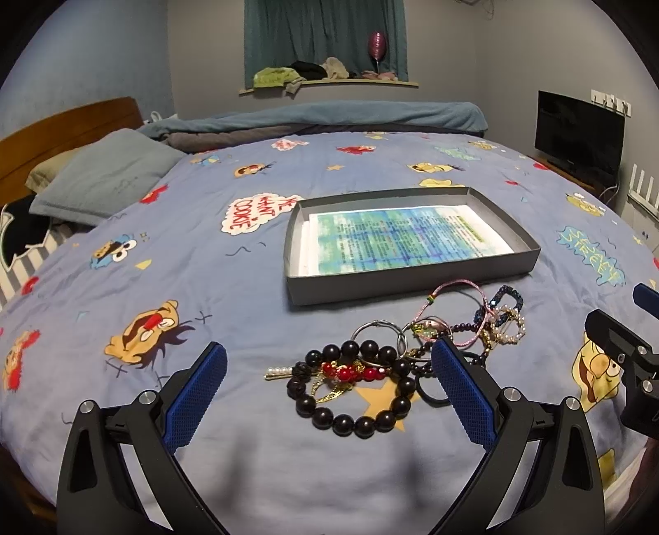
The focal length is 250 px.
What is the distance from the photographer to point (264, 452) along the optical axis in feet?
0.447

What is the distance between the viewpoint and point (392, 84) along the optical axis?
71.15 inches

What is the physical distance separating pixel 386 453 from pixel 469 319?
0.465ft

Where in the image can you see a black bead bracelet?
(349, 420)

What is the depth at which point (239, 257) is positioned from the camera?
1.070 feet

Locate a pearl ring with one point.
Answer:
[510, 325]

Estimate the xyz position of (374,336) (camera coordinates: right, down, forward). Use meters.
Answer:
(0.038, 0.056, 0.212)

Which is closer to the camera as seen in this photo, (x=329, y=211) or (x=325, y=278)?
(x=325, y=278)

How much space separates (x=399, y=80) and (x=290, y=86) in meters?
1.009

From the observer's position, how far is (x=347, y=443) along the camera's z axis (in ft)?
0.467

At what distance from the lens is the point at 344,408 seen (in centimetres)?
16.3

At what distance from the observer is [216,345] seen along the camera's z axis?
100 millimetres

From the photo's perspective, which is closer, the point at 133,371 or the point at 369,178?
the point at 133,371

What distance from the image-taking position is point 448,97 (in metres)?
1.851

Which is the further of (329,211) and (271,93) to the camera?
(271,93)

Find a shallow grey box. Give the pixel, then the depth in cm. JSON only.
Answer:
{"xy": [411, 283], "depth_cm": 23.6}

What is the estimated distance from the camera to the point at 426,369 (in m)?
0.177

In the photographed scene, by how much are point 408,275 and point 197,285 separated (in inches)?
9.67

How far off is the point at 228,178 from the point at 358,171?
1.139ft

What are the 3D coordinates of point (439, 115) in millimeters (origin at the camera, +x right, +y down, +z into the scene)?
(549, -781, 1003)

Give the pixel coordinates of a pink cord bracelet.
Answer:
[452, 284]

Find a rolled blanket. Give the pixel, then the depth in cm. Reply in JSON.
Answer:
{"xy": [329, 117], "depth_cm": 103.4}
